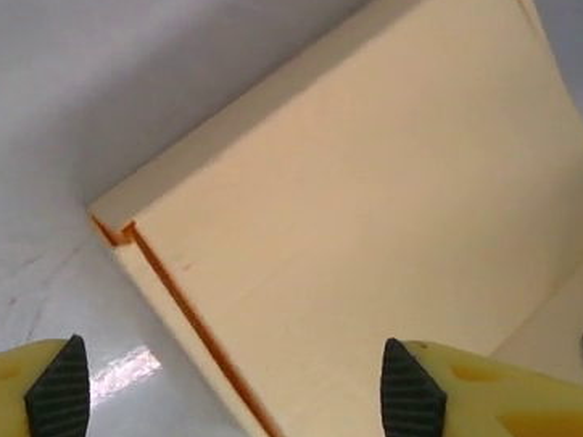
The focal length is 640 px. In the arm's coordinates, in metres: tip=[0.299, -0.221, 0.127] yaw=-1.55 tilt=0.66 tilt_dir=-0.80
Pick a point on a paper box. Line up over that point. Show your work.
Paper box: at (409, 184)
Where the gripper would land: (53, 249)
Error right in the image: about 0.090 m
Error up in the image: about 0.018 m
Image right, in the arm's axes = (cos(yaw), sin(yaw)) = (cos(-1.55), sin(-1.55)) = (0.021, -1.000)
Image up, in the arm's axes = (-sin(yaw), cos(yaw)) = (1.000, 0.021)
Move = error right * image right + error up * image up = 0.090 * (0.021, -1.000) + 0.018 * (1.000, 0.021) = (0.020, -0.090) m
New position = tip + move = (0.299, -0.221) + (0.020, -0.090) = (0.319, -0.311) m
Distance to move = sqrt(0.020^2 + (-0.090)^2) = 0.092 m
Lined up to begin with (within 0.02 m)? 0.092 >= 0.02, so no
